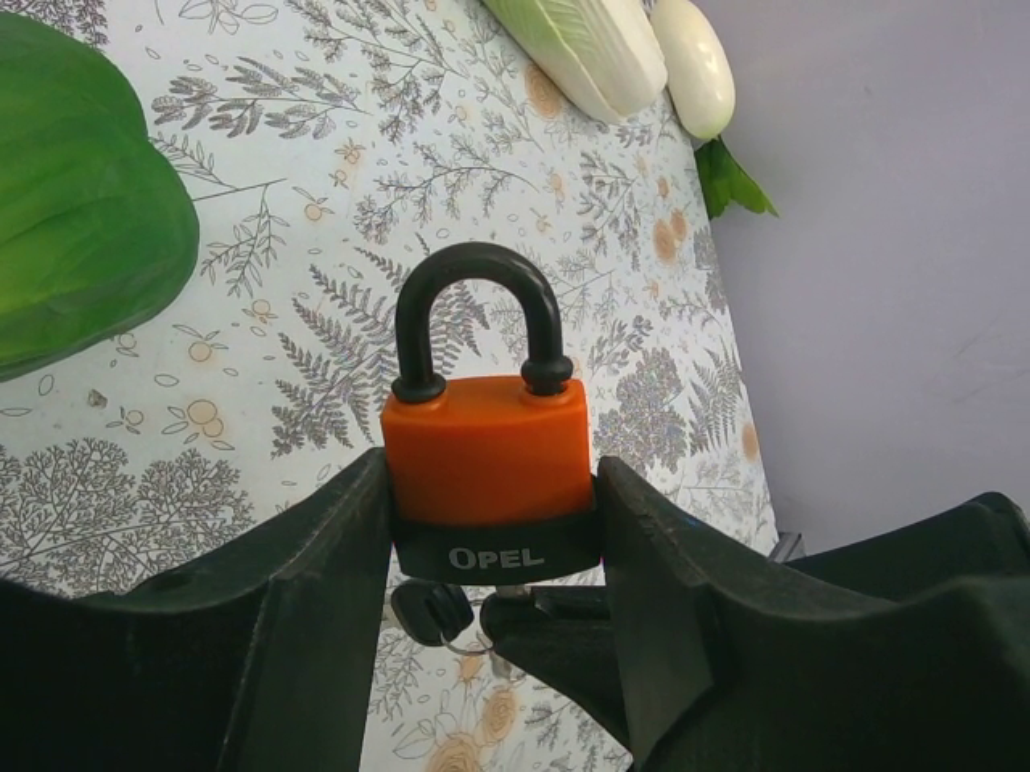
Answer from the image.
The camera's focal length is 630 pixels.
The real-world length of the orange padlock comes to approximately 0.069 m.
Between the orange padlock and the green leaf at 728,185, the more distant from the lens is the green leaf.
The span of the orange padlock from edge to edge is 0.040 m.
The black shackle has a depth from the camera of 0.114 m.
